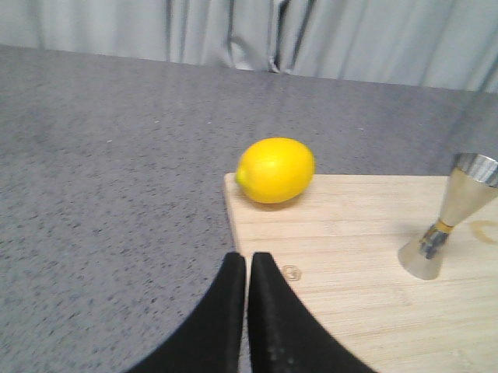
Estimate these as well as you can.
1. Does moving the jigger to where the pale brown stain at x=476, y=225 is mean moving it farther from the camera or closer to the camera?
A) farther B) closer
A)
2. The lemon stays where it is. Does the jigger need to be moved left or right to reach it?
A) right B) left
B)
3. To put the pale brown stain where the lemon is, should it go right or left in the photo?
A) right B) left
B)
